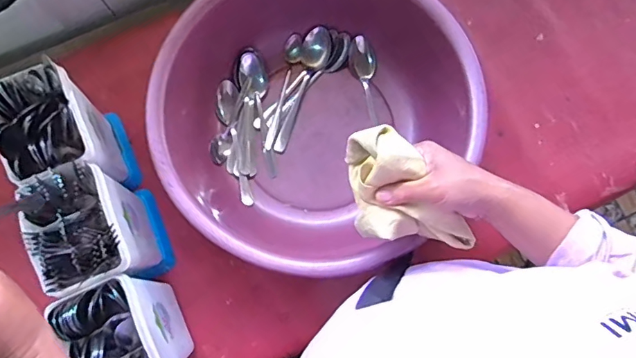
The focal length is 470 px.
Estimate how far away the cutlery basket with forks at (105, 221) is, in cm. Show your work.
Edges: (23, 244), (158, 210)
Actual size ≈ 16.7 cm
Size in the image = √((158 − 23)² + (244 − 210)²) = 139 px
Depth = focal length × actual size / size in the image = 470 × 16.7 / 139 = 56.5 cm
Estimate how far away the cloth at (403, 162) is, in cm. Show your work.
Edges: (382, 124), (466, 249)
Actual size ≈ 14.6 cm
Size in the image = √((466 − 382)² + (249 − 124)²) = 151 px
Depth = focal length × actual size / size in the image = 470 × 14.6 / 151 = 45.4 cm
